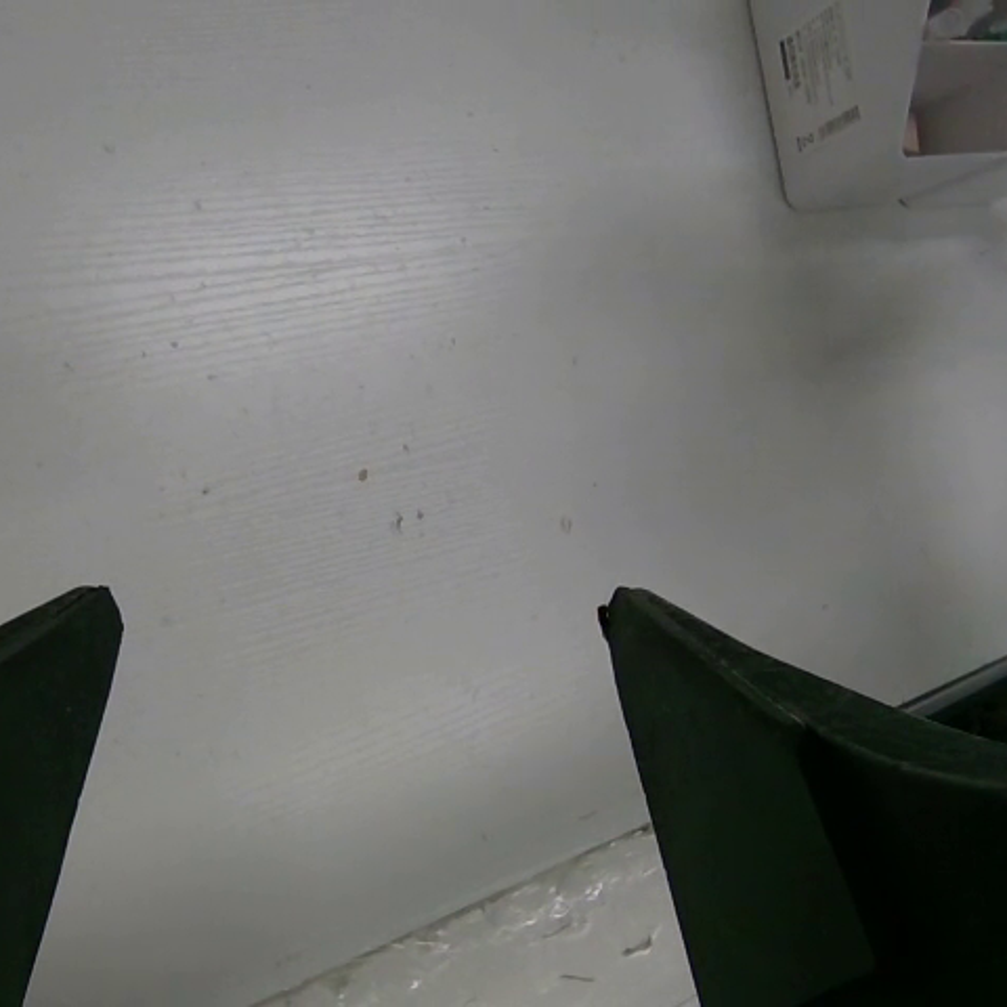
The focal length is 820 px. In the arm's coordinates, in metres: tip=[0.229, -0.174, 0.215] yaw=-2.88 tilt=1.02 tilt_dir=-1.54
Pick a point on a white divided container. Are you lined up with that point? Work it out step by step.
White divided container: at (846, 63)
Where the gripper would land if it went straight down: (205, 597)
Gap right in the image ≈ 0.312 m
Gap up in the image ≈ 0.273 m
Image right, in the arm's axes = (cos(yaw), sin(yaw)) = (cos(-2.88), sin(-2.88)) = (-0.966, -0.259)
Image up, in the arm's axes = (-sin(yaw), cos(yaw)) = (0.259, -0.966)
Move = gap right · image right + gap up · image up = 0.312 · (-0.966, -0.259) + 0.273 · (0.259, -0.966) = (-0.231, -0.345) m
New position = tip + move = (0.229, -0.174) + (-0.231, -0.345) = (-0.002, -0.519) m
Distance to move = √((-0.231)² + (-0.345)²) = 0.415 m
Lined up (within 0.02 m)? 0.415 ≥ 0.02, so no
